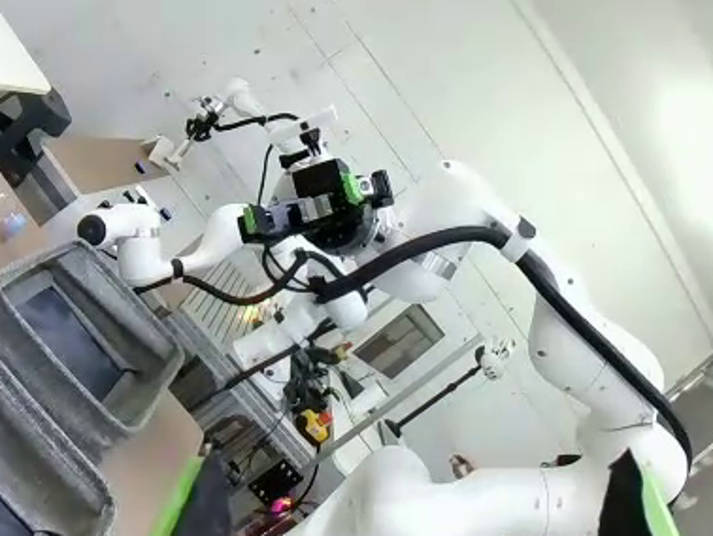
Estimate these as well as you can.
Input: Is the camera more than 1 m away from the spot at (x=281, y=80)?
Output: Yes.
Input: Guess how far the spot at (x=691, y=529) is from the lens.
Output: About 276.8 cm.
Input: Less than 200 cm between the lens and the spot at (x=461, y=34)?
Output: No.
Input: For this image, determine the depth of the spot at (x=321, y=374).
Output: Roughly 218.5 cm from the viewpoint.
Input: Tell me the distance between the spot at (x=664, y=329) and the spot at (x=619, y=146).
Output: The distance is about 95.1 cm.
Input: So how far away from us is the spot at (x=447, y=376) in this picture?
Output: Roughly 294.8 cm.
